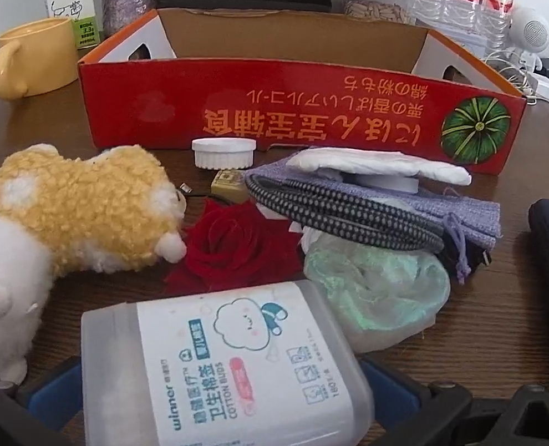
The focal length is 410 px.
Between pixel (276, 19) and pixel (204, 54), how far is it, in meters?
Straight line: 0.096 m.

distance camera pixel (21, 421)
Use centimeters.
Around 6.5 cm.

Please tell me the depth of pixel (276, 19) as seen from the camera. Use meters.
Its depth is about 0.435 m.

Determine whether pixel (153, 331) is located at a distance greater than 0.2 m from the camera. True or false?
false

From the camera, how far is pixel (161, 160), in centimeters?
Roughly 28.3 cm from the viewpoint.

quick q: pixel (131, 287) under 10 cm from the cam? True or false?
false

